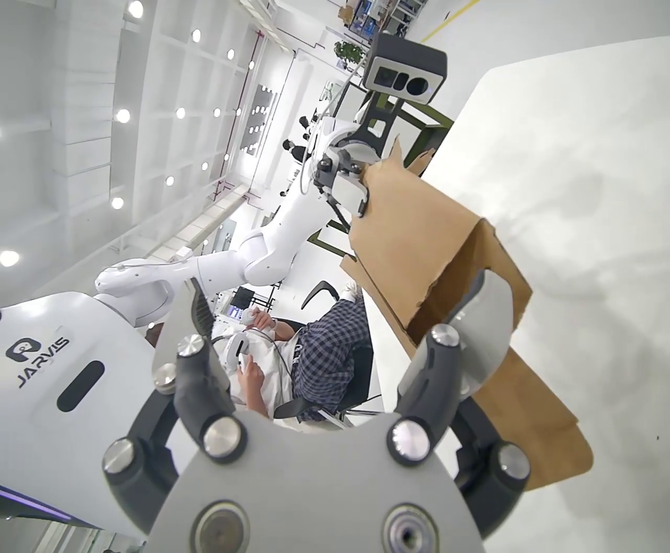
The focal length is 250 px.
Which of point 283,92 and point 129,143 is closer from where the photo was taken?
point 129,143

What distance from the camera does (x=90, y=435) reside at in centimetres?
28.4

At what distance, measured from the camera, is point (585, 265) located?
0.213 metres

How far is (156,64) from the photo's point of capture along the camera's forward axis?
12.795 feet

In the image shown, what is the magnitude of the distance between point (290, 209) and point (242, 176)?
24.033ft

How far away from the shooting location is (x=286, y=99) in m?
6.160

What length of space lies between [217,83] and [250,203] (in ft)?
9.127

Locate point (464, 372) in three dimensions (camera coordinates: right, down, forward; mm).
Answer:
(44, 33, 75)

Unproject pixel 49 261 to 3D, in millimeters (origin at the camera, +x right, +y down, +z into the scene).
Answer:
(-4156, -101, 3558)

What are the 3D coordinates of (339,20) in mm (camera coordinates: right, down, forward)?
(321, -4527, 4248)

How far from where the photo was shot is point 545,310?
0.236 metres

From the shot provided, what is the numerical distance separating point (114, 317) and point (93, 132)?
494.9 cm

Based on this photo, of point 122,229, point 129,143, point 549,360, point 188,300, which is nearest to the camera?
point 188,300

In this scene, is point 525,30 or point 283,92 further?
point 283,92

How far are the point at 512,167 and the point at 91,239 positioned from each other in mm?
5712

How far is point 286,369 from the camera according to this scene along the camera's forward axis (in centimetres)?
97.1

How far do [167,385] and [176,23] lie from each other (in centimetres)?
613.4

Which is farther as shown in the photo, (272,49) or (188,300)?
(272,49)

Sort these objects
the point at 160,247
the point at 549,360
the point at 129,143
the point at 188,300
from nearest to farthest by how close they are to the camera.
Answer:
the point at 188,300 → the point at 549,360 → the point at 129,143 → the point at 160,247

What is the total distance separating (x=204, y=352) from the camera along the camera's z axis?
7.8 cm

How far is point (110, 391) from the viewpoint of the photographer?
12.64 inches

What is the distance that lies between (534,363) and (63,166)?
5242 mm

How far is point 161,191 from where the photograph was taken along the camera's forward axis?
5.294m
